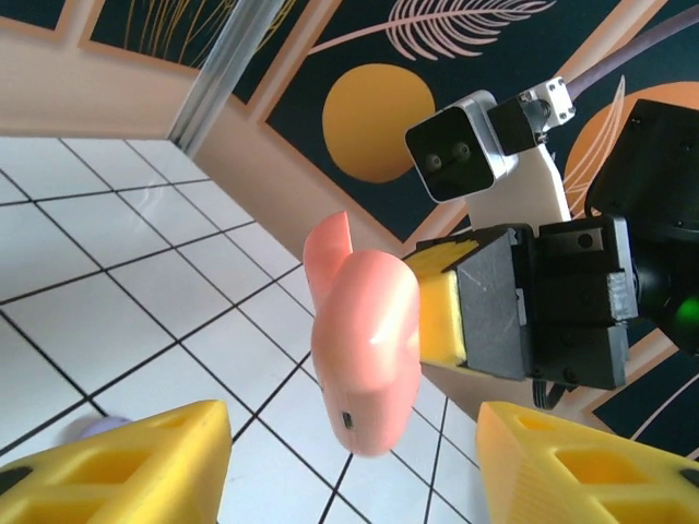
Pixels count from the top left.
Prompt: Please determine how far apart the point at (583, 430) and the point at (675, 193) are. (in cm) Round it. Write numbers in words.
Response: eighteen centimetres

Prompt: Given the point at (376, 329) and the point at (582, 476), return the one closer to the camera.
Response: the point at (582, 476)

Prompt: Could you estimate how far the point at (380, 344) is from the camera (cm)? Round it. Write numbers in words.
Response: ten centimetres

Prompt: how far away is the point at (138, 114) from the camera in this shot
(in cm) Round it. Write numbers in words.
Response: sixty-four centimetres

Prompt: What's the camera depth reading for the point at (205, 341) (cm)? Round it. Write numbers in words.
Response: forty-three centimetres

Prompt: Not the pixel distance, the real one: how far is the point at (376, 329) from the point at (582, 476) (cm)? Round it. Write numbers in words.
Response: five centimetres

